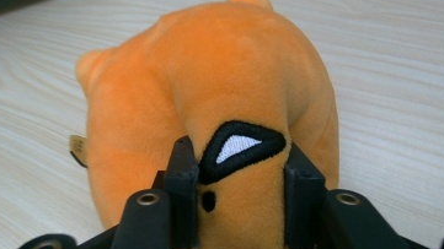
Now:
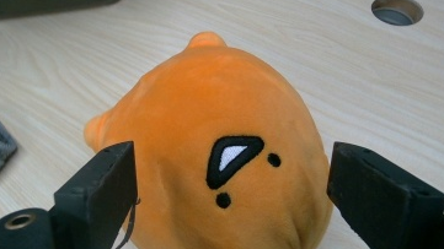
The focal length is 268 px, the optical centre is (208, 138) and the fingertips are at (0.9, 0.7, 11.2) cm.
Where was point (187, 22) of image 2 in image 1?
out of view
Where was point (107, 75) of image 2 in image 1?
[63, 64]
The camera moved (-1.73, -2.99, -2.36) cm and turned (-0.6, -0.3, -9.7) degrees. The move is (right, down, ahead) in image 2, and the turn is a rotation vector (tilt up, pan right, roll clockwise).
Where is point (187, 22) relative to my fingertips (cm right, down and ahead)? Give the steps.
Same point in image 1: out of view, so can't triangulate
Depth by eye ≈ 30.2 cm
Right of the camera = (x - centre x) · depth / focal length = (187 - 208) · 30.2 / 268 = -2.4 cm
Down from the camera = (y - centre y) · depth / focal length = (22 - 138) · 30.2 / 268 = -13.1 cm
Offset = (right, down, depth) - fingertips = (-2.4, -13.1, 30.2) - (0.9, 0.7, 11.2) = (-3.3, -13.8, 19.0) cm
If I closed now, would that point be between the fingertips? no
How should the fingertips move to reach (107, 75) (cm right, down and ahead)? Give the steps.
Same point in image 1: (63, 64)
Lens distortion: small
With the camera's turn undone = (63, 64) rotated by (0.6, 0.3, 9.7) degrees = (79, 38)
Parallax in y = 38 - 75 = -37 px
Pixels from centre = 38 - 138 = -100 px
Depth = (focal length · move down - pixels from centre · move ahead) / parallax = (268 · (-2.99) - (-100) · (-2.36)) / (-37) = (-801.32 - 236) / (-37) = -1037.32 / (-37) = 28.0 cm
Right of the camera = (x - centre x) · depth / focal length = (107 - 208) · 28.0 / 268 = -10.6 cm
Down from the camera = (y - centre y) · depth / focal length = (75 - 138) · 28.0 / 268 = -6.6 cm
Offset = (right, down, depth) - fingertips = (-10.6, -6.6, 28.0) - (0.9, 0.7, 11.2) = (-11.5, -7.3, 16.8) cm
If I closed now, would that point be between the fingertips? no
